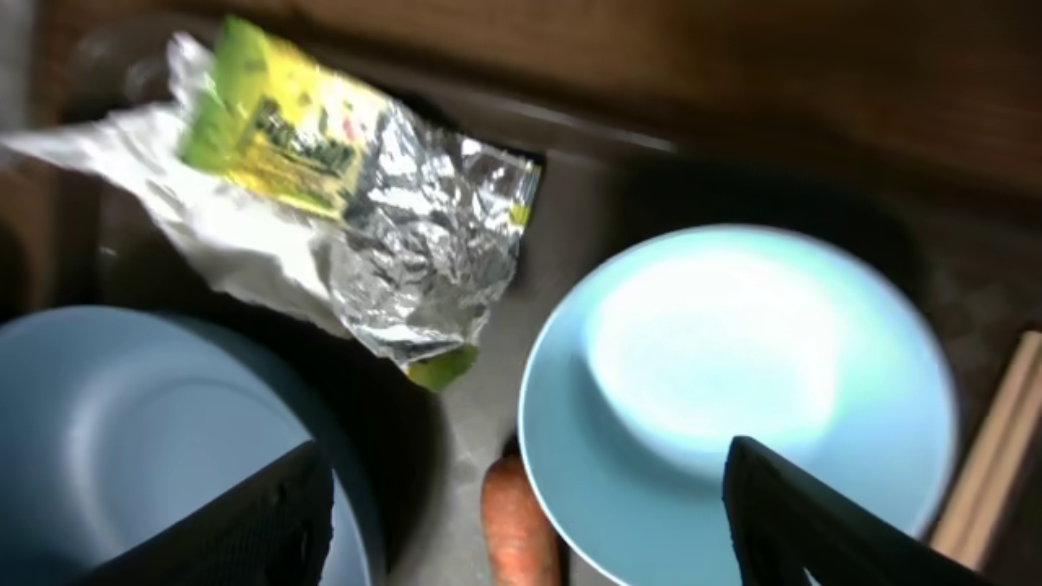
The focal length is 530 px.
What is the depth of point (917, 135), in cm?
17.8
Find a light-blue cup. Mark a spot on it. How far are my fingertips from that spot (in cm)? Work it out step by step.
Where the fingertips would meet: at (515, 484), depth ~ 9.5 cm
Light-blue cup: at (741, 399), depth ~ 18.8 cm
Ahead = object depth - fingertip depth = 18.8 - 9.5 = 9.3 cm
Right of the fingertips ~ 8.1 cm
Down from the fingertips ~ 0.4 cm
Straight-line distance = sqrt(ahead**2 + right**2 + down**2) = sqrt(9.3**2 + 8.1**2 + 0.4**2) = 12.3 cm
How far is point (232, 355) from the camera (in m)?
0.182
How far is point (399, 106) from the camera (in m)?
0.192
